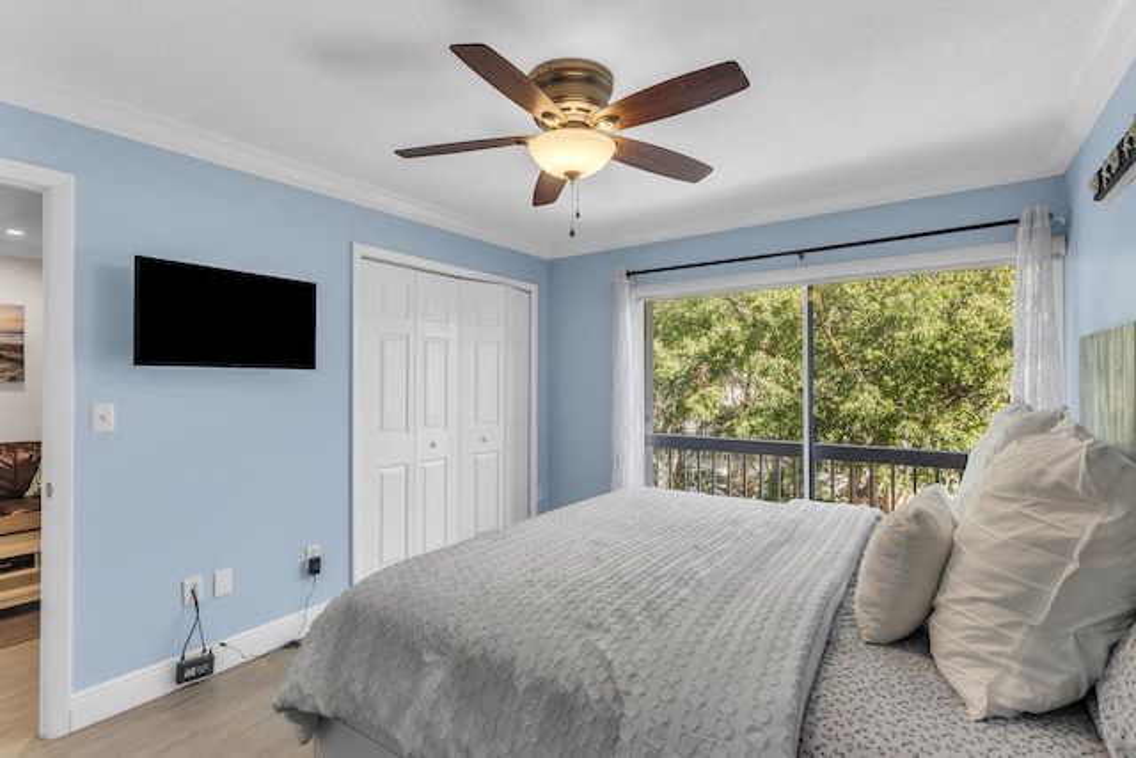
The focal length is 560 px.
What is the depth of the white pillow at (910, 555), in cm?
127.0
